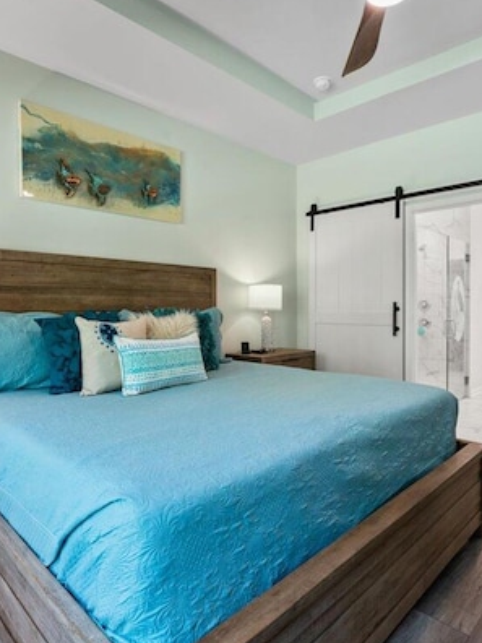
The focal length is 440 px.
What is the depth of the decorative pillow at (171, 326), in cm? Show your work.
Edge pixels: (146, 328), (197, 323)
True size ~ 29.4 cm
Apparent size = sqrt((197 - 146)**2 + (328 - 323)**2) = 51 px
Distance = focal length * true size / apparent size = 440 * 29.4 / 51 = 253.6 cm
